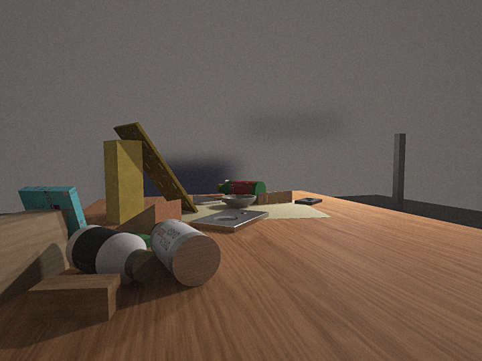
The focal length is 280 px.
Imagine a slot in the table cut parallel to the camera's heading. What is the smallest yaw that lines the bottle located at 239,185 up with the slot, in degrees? 53
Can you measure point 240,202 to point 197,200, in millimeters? 161
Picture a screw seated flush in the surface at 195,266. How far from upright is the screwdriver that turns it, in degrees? 90
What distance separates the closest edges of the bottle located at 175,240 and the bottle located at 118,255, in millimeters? 9
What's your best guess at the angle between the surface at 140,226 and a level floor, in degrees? 90
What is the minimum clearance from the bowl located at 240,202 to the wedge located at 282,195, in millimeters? 8
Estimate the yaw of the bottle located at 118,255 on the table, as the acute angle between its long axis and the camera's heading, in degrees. 55
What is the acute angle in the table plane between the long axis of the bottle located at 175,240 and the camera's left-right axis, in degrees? 59
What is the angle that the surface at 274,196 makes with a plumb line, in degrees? 0
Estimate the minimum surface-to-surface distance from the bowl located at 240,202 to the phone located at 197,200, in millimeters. 34
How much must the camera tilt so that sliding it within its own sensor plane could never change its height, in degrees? 86
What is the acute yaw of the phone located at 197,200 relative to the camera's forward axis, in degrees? 37
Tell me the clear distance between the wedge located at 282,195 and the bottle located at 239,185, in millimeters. 16
